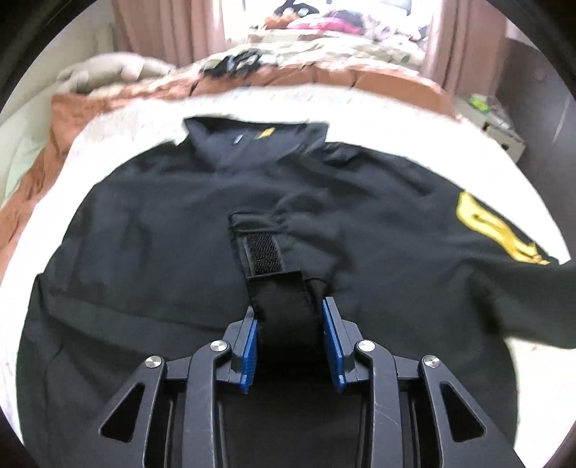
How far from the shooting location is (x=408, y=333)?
0.149m

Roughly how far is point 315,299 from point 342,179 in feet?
0.563

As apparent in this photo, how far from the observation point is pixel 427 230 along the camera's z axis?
21.0 centimetres

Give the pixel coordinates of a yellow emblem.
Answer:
(493, 230)

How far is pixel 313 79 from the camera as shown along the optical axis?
0.408 metres

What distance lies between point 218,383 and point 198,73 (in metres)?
0.740

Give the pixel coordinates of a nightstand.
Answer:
[500,126]

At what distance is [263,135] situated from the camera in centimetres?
33.2

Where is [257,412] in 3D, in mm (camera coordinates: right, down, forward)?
(-23, 111, 120)

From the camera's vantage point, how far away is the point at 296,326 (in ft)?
0.349

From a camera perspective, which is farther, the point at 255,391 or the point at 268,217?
the point at 268,217

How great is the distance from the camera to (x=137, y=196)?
25.1 cm

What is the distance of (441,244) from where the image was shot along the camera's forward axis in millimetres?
196

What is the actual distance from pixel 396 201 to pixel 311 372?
205 millimetres

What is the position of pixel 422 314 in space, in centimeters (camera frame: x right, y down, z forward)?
(10.8, 5.5, 15.7)

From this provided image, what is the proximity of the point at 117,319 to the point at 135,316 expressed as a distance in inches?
0.89

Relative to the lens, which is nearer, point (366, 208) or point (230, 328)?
point (230, 328)

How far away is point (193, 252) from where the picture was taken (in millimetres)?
202

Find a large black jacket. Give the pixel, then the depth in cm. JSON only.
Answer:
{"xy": [151, 230], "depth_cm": 21.9}

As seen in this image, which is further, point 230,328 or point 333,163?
point 333,163
